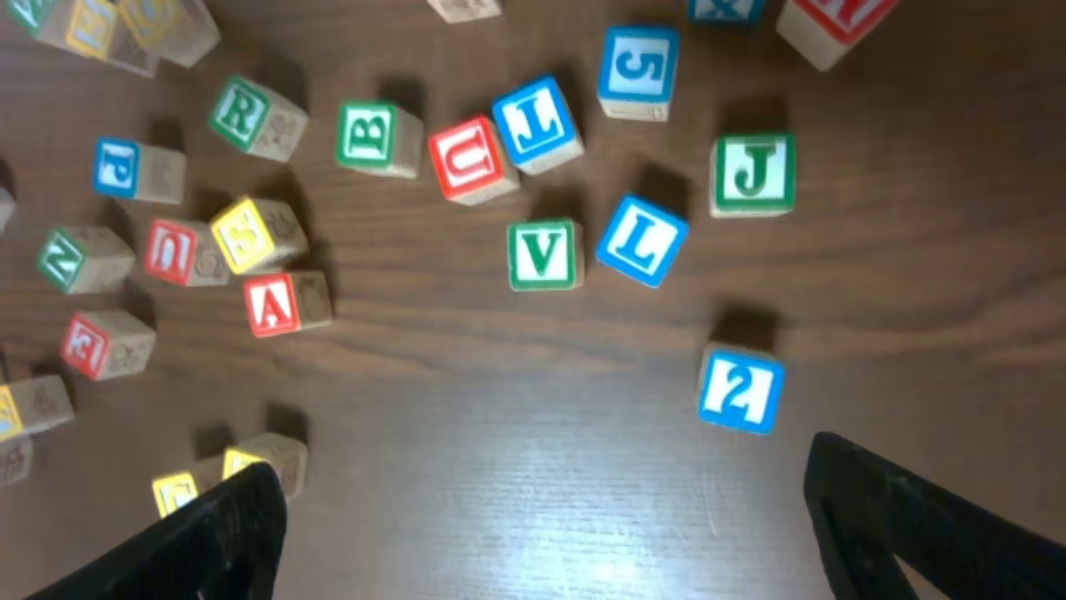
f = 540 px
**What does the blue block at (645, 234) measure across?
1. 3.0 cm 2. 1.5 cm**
1

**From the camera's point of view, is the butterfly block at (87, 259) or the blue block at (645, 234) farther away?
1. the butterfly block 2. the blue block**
1

